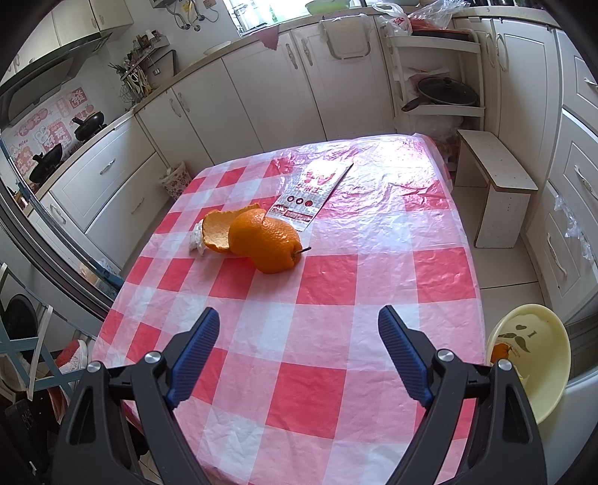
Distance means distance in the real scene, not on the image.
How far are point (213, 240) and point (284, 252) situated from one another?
0.11 meters

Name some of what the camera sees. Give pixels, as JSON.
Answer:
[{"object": "window", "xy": [258, 14]}]

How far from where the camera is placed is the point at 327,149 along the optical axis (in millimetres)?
380

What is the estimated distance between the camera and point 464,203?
0.72 metres

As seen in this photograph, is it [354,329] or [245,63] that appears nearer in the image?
[354,329]

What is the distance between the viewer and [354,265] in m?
0.22

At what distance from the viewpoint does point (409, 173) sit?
10.97 inches

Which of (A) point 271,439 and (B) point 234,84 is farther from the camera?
(B) point 234,84

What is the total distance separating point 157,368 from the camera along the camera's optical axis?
6.4cm

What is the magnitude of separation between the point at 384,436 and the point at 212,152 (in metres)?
1.50

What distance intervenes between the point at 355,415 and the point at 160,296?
28.1 cm

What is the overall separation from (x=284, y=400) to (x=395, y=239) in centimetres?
18.3

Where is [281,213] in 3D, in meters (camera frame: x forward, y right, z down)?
(0.302, -0.023, -0.048)

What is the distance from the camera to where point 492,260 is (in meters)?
0.55

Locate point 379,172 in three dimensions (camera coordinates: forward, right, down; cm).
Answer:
(29.8, 11.4, -10.9)

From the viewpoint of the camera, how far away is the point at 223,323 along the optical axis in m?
0.22

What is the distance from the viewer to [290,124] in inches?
41.90

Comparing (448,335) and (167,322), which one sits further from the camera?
(167,322)
